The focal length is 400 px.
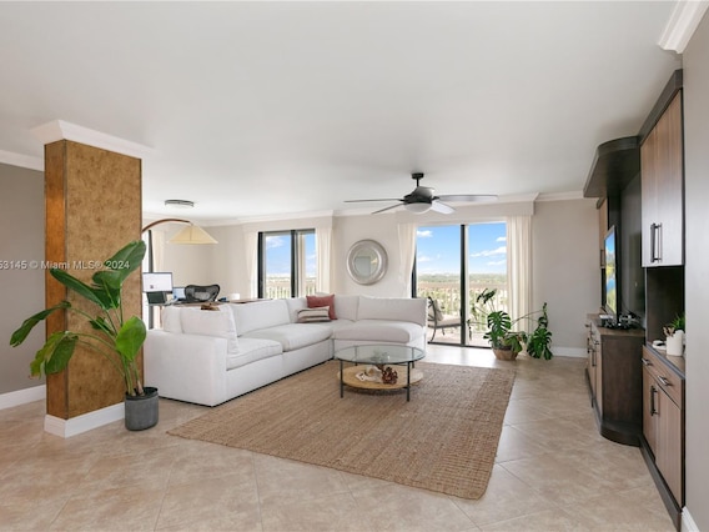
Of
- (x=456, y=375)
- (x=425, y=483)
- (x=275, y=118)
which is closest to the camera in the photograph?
(x=425, y=483)

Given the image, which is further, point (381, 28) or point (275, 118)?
point (275, 118)

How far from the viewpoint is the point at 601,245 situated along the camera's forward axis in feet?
17.4

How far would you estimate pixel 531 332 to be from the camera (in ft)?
20.6

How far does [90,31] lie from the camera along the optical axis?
6.68ft

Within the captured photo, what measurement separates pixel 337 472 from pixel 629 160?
3.35 metres

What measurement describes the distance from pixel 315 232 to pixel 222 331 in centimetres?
435

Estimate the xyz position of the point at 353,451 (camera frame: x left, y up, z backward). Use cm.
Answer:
(0, -135, -292)

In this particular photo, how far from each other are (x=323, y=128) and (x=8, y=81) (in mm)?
2059

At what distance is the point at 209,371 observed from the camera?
3.94 metres

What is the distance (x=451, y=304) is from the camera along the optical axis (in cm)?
709

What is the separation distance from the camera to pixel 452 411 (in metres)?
3.70

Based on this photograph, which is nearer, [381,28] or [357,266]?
[381,28]

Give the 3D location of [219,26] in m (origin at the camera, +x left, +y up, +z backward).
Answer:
(0.65, 1.16, -1.96)

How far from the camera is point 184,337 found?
415cm

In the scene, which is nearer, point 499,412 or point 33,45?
point 33,45

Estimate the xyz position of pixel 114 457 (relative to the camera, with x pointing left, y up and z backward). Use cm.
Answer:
(172, -137, -294)

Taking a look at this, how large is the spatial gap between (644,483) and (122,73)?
405 cm

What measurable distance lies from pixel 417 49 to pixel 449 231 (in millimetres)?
5109

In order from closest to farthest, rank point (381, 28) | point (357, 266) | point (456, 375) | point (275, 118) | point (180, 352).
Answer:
point (381, 28) < point (275, 118) < point (180, 352) < point (456, 375) < point (357, 266)

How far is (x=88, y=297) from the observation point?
3226 millimetres

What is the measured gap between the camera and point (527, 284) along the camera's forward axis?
626cm

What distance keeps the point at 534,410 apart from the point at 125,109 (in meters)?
4.27
